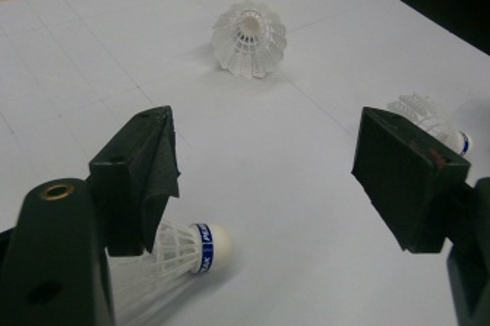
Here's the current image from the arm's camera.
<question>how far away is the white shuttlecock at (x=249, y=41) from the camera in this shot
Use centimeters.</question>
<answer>The white shuttlecock at (x=249, y=41) appears at a camera distance of 28.9 cm.</answer>
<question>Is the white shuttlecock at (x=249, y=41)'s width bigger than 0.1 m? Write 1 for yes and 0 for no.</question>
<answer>0</answer>
